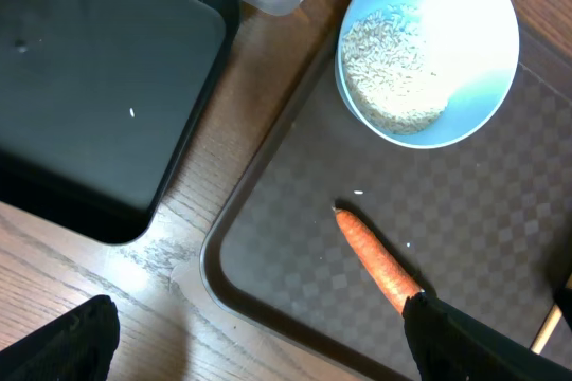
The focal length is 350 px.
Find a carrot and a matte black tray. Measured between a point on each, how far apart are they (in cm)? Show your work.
Carrot: at (396, 284), depth ≈ 26.7 cm
Matte black tray: at (476, 206), depth ≈ 28.6 cm
Difference across the image ≈ 9.5 cm
Depth difference = 28.6 − 26.7 = 1.9 cm
Distance = √(difference across the image² + depth difference²) = √(9.5² + 1.9²) = 9.7 cm
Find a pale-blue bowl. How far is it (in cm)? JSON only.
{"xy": [474, 36], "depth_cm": 23.9}
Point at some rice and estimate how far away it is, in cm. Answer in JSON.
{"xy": [398, 94], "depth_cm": 24.8}
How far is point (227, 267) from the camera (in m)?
0.278
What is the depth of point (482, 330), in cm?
7.0
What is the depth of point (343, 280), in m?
0.288
